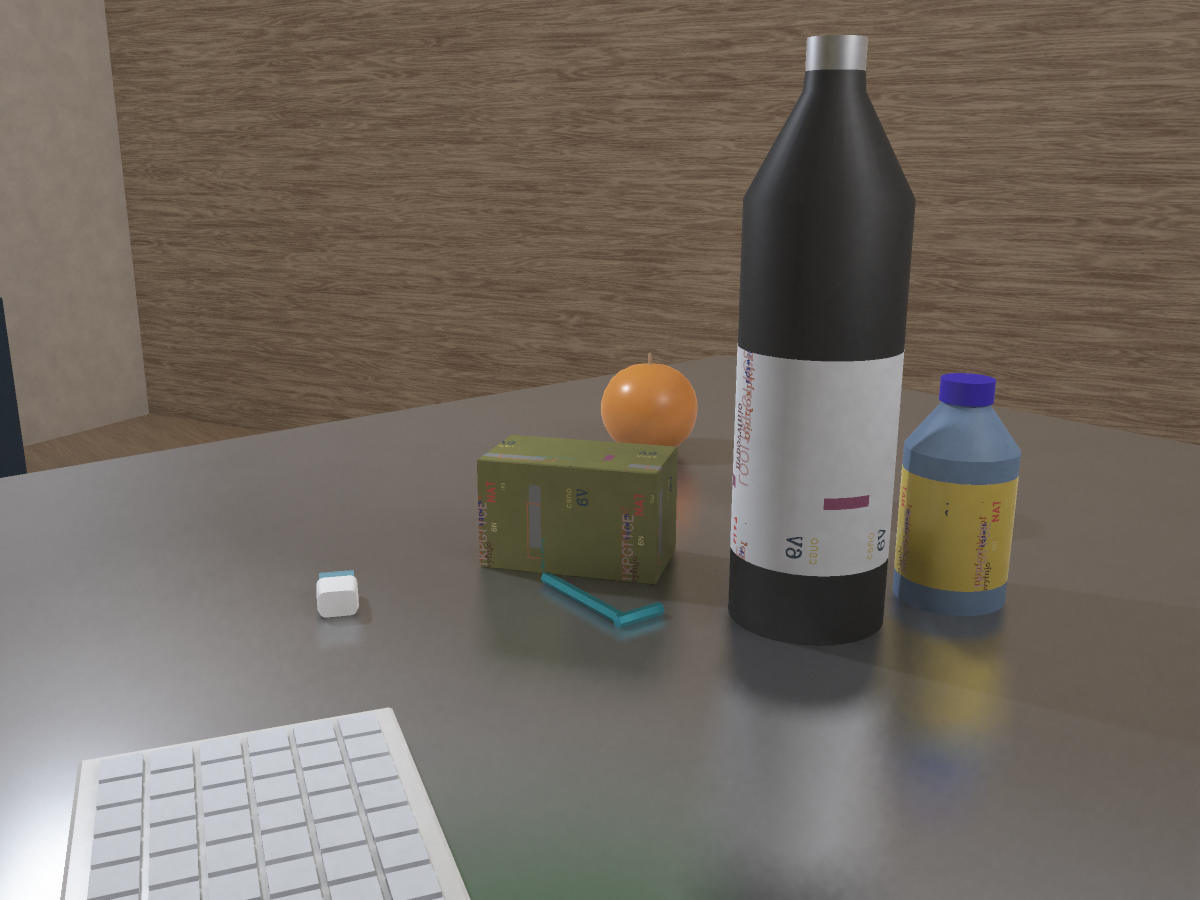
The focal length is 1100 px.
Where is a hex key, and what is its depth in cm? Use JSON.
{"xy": [602, 606], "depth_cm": 62.6}
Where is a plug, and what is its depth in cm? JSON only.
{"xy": [337, 594], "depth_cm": 62.1}
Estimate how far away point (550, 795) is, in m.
0.455
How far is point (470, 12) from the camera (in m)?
3.419
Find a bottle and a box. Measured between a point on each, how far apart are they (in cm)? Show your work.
Bottle: pixel (957, 503), depth ≈ 61.3 cm
Box: pixel (578, 508), depth ≈ 67.2 cm
Gap across the image ≈ 21.2 cm
Depth gap = 67.2 − 61.3 = 5.9 cm
Total distance = √(gap across the image² + depth gap²) = √(21.2² + 5.9²) = 22.0 cm
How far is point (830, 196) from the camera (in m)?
0.531
